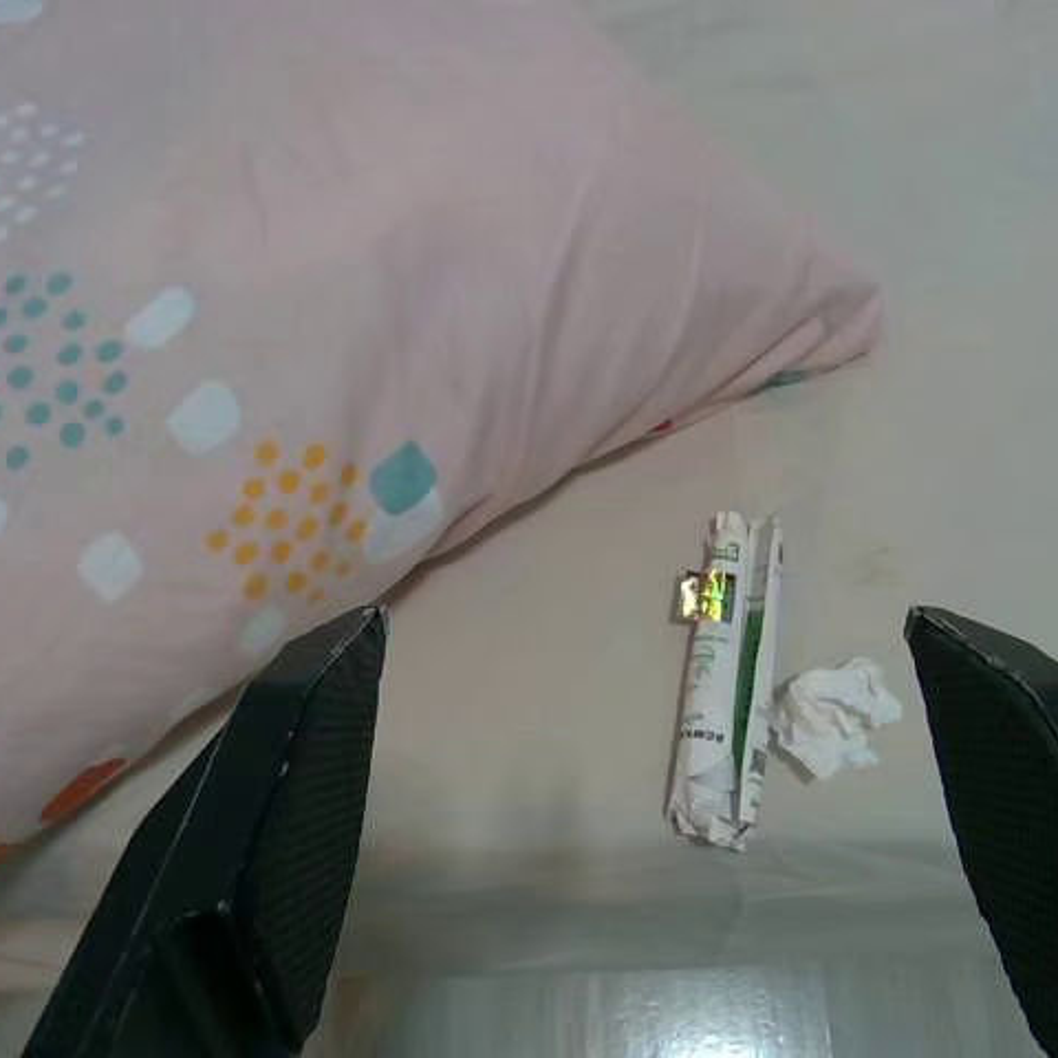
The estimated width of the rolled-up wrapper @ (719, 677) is 3 centimeters.
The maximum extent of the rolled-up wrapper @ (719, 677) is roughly 14 centimeters.
